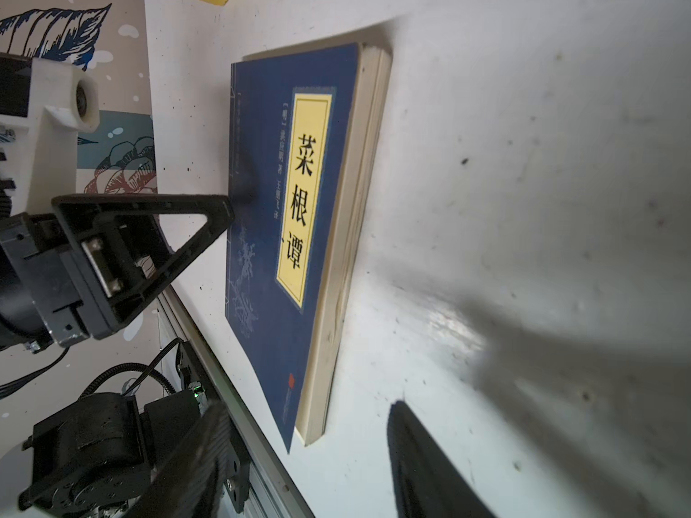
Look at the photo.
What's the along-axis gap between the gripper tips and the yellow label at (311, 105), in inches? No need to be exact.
3
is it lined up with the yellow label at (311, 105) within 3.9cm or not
nope
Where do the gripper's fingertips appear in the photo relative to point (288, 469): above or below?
above
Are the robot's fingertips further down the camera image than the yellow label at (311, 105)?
yep
